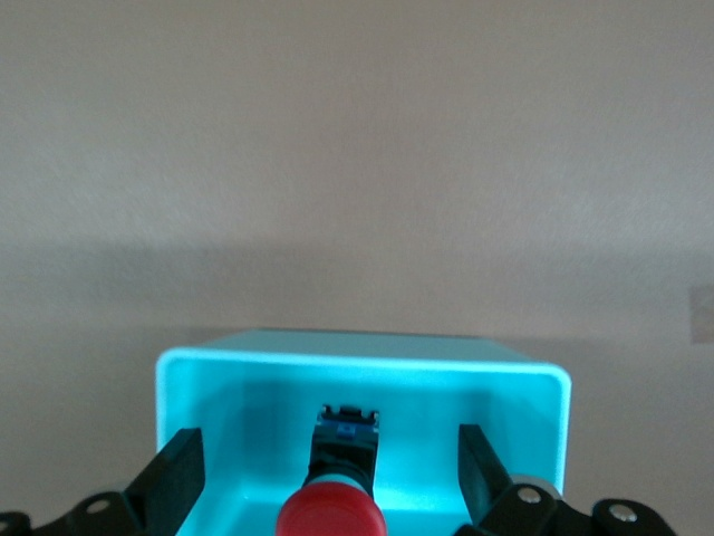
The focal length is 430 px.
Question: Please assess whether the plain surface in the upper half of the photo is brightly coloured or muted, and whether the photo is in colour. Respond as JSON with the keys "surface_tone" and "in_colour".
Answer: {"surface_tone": "muted", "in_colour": true}

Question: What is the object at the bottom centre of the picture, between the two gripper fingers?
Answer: It is a rounded red cap attached to a black fitting, resembling a push button.

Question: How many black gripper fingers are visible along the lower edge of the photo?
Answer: Two fingers

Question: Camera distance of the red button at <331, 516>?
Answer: approx. 0.142 m

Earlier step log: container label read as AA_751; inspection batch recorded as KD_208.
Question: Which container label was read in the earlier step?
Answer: AA_751

